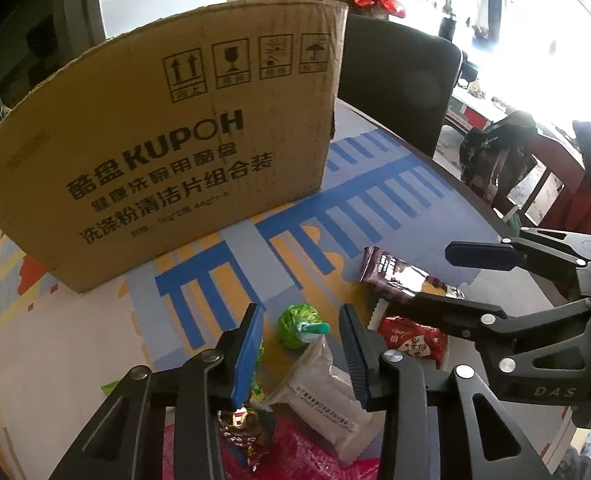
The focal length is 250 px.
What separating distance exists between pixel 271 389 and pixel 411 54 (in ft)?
2.21

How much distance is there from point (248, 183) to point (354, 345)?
0.375ft

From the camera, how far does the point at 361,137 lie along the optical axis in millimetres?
250

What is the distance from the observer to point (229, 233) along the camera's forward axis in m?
0.18

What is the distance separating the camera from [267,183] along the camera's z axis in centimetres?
16.1

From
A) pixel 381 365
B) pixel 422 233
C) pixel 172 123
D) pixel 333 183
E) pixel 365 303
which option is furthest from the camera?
pixel 333 183

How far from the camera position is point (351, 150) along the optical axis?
0.773ft

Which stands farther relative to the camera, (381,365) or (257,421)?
(257,421)

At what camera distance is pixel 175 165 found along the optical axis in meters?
0.11

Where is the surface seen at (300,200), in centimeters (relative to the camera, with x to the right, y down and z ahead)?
(0.4, -3.2, 19.6)

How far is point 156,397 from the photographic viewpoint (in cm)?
5.9

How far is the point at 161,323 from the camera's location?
0.14 m

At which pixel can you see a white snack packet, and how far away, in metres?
(324, 400), 0.095 metres

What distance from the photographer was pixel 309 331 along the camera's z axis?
120mm

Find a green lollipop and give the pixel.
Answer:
(300,328)

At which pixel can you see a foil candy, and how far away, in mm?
(244, 428), 94 mm

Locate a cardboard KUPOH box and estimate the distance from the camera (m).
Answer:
(176, 148), 0.106 m

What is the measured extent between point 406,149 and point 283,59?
20.0 cm

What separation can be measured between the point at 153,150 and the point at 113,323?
0.12 m

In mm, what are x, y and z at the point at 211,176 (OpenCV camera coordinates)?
(-48, -37, 133)

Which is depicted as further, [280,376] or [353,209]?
[353,209]
